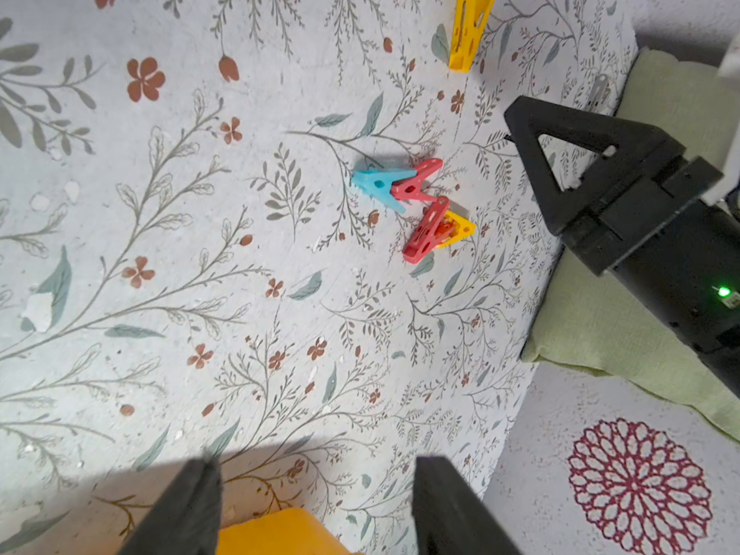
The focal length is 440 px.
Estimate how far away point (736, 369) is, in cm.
19.6
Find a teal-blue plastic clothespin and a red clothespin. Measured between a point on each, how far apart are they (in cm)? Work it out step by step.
Teal-blue plastic clothespin: pixel (373, 181), depth ≈ 27.4 cm
Red clothespin: pixel (434, 230), depth ≈ 33.8 cm
Difference across the image ≈ 6.1 cm
Depth difference = 33.8 − 27.4 = 6.4 cm
Total distance = √(difference across the image² + depth difference²) = √(6.1² + 6.4²) = 8.8 cm
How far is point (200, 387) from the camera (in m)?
0.24
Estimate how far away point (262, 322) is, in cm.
26.1
